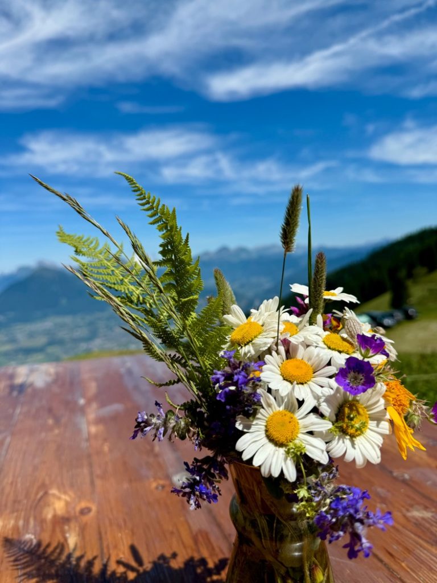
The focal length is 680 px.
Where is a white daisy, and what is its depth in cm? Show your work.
Pixel: (282, 436)
Opposite edges: (235, 445), (330, 426)
Size in pixels = sqrt((330 - 235)**2 + (445 - 426)**2) = 97 px
Actual size ~ 5.1 cm
Distance = focal length * actual size / size in pixels = 680 * 5.1 / 97 = 35.8 cm
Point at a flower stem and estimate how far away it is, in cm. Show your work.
Pixel: (309, 245)
Opposite edges: (308, 194), (310, 299)
Size in pixels = sqrt((310 - 308)**2 + (299 - 194)**2) = 105 px
Actual size ~ 6.0 cm
Distance = focal length * actual size / size in pixels = 680 * 6.0 / 105 = 38.9 cm
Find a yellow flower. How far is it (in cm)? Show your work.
Pixel: (398, 414)
Opposite edges: (393, 380), (406, 458)
Size in pixels = sqrt((406 - 393)**2 + (458 - 380)**2) = 79 px
Actual size ~ 4.5 cm
Distance = focal length * actual size / size in pixels = 680 * 4.5 / 79 = 38.7 cm
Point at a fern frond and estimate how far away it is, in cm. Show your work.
Pixel: (170, 251)
Opposite edges: (127, 175), (194, 310)
Size in pixels = sqrt((194 - 127)**2 + (310 - 175)**2) = 151 px
Actual size ~ 8.5 cm
Distance = focal length * actual size / size in pixels = 680 * 8.5 / 151 = 38.3 cm
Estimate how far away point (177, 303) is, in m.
0.399
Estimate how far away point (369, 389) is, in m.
0.365
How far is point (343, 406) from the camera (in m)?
0.370
